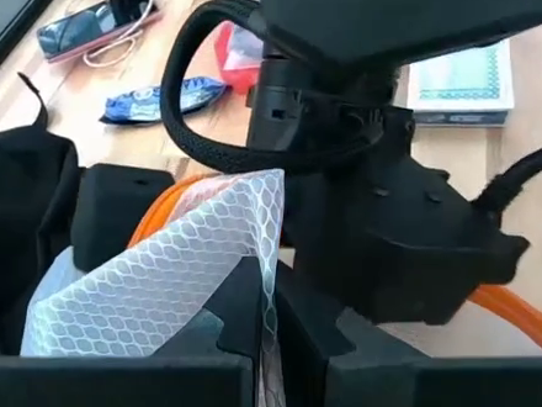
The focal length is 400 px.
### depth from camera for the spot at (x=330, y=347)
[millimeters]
62 mm.

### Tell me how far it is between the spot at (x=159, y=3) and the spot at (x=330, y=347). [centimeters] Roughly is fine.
55 cm.

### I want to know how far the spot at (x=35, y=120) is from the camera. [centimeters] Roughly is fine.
43 cm.

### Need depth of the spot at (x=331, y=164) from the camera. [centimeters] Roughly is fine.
13 cm.

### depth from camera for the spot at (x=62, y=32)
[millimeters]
457 mm.

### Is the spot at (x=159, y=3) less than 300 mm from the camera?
No.

